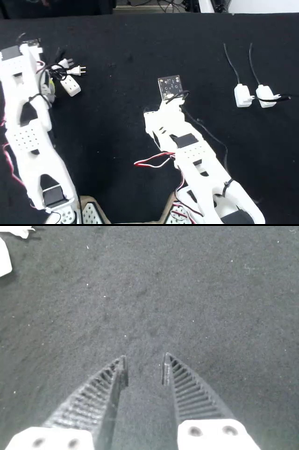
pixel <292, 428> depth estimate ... 0.145 m
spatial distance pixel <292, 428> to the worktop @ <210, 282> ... 0.127 m
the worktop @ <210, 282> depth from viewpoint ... 0.189 m
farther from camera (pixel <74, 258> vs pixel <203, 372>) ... Pixel <74, 258>
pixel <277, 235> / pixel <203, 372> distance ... 0.146 m
